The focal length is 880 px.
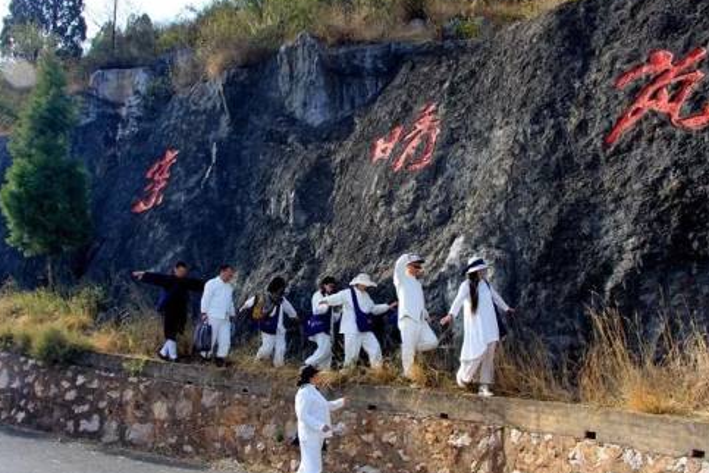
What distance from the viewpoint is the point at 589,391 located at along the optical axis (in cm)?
795

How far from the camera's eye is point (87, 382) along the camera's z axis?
37.5 ft

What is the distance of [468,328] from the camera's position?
27.6 feet

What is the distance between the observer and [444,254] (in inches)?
393

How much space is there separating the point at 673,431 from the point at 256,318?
17.6ft

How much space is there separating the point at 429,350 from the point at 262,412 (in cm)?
199

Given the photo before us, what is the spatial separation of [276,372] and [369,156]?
140 inches

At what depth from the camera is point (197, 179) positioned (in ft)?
46.5

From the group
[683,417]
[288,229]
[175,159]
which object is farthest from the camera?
[175,159]

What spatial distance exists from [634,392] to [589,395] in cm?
76

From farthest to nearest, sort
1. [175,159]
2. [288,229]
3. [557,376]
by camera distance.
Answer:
1. [175,159]
2. [288,229]
3. [557,376]

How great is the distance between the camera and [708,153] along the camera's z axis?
8.67 metres

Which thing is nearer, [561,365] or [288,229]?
[561,365]

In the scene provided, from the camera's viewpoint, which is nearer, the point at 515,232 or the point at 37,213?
the point at 515,232

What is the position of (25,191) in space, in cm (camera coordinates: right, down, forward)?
(-530, -72, 1418)

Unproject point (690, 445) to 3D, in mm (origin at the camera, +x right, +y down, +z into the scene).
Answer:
(2514, 1565, 6632)

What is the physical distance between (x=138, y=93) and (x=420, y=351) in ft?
31.8

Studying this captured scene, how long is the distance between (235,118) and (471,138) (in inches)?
193

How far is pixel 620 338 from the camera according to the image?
837 cm

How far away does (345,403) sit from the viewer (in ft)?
29.5

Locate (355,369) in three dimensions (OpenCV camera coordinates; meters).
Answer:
(0.02, 1.40, 9.32)

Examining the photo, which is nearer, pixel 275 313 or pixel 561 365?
pixel 561 365

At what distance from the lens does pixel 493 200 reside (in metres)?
9.79
